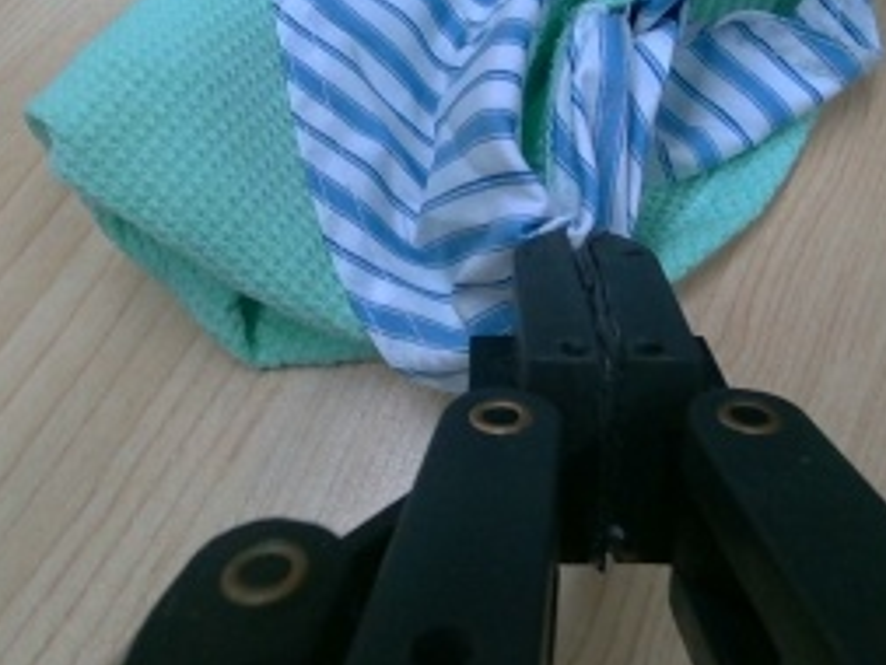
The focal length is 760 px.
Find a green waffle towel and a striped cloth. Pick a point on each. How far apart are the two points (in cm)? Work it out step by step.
Green waffle towel: at (159, 120), depth ≈ 13.0 cm
Striped cloth: at (509, 82), depth ≈ 11.6 cm
Offset in the image plane ≈ 6.0 cm
Depth offset = 13.0 − 11.6 = 1.4 cm
Distance = √(offset in the image plane² + depth offset²) = √(6.0² + 1.4²) = 6.2 cm
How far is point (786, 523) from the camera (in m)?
0.057
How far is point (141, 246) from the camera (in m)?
0.141
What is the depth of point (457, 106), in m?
0.128
